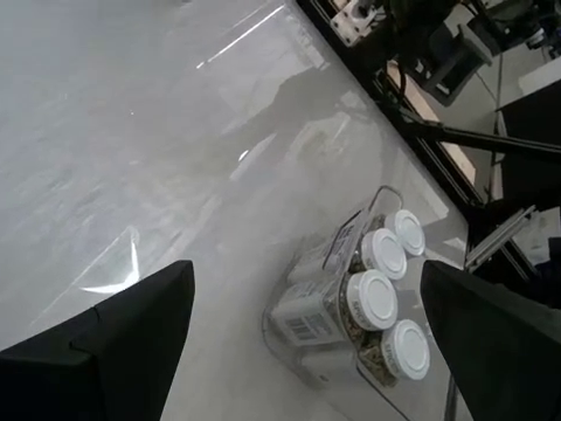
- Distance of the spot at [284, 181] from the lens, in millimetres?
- ~429 mm
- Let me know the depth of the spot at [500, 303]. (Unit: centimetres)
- ~7.8 cm
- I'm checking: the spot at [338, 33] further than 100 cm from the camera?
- no
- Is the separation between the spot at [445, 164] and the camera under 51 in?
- yes
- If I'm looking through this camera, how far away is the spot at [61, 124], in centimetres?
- ~29.1 cm
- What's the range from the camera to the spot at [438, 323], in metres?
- ~0.096 m
